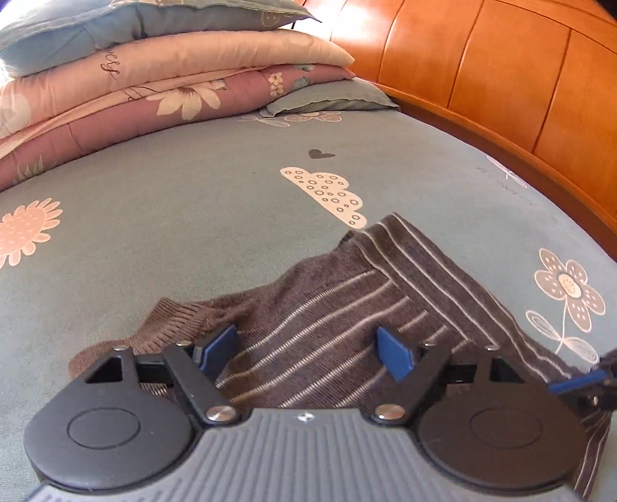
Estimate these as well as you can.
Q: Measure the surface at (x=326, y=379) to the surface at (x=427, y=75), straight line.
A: around 0.812m
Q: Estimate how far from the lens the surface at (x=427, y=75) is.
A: around 0.616m
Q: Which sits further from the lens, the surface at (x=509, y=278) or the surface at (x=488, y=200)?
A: the surface at (x=488, y=200)
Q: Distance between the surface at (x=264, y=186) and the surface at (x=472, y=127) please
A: around 0.575m
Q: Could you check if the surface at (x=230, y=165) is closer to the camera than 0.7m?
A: yes
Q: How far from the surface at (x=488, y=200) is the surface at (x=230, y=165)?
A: around 0.395m
